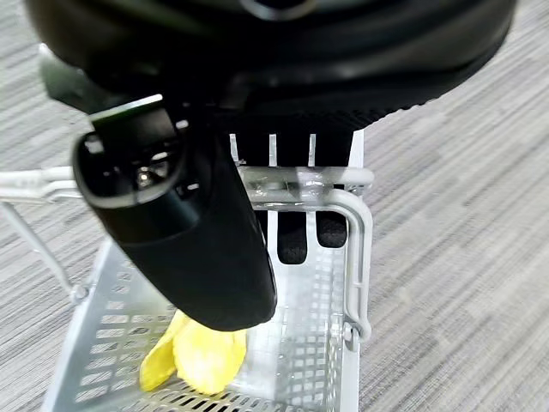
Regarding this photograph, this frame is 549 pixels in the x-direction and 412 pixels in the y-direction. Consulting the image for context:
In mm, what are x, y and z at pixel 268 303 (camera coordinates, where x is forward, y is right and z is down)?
(87, -2, 30)

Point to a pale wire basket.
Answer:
(112, 344)

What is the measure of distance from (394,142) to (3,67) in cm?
142.6

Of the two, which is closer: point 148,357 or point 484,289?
point 148,357

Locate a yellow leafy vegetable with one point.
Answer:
(193,360)

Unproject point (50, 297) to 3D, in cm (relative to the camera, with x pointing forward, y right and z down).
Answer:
(62.3, -53.8, 20.1)

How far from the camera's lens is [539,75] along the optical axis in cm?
95.3

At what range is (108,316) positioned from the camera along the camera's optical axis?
27.8 centimetres

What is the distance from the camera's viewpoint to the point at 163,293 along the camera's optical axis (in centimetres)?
6.8

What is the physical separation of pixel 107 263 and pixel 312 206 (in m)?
0.259

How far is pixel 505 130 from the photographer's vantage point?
0.850 metres

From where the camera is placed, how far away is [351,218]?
12.5 cm

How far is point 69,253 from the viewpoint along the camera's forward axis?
66.8 cm

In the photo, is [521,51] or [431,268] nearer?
[431,268]

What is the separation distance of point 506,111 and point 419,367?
0.887m

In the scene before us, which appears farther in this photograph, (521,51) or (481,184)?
(521,51)

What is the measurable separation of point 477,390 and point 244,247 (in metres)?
0.755

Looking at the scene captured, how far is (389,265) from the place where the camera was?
25.88 inches

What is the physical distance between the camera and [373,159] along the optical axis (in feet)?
2.600
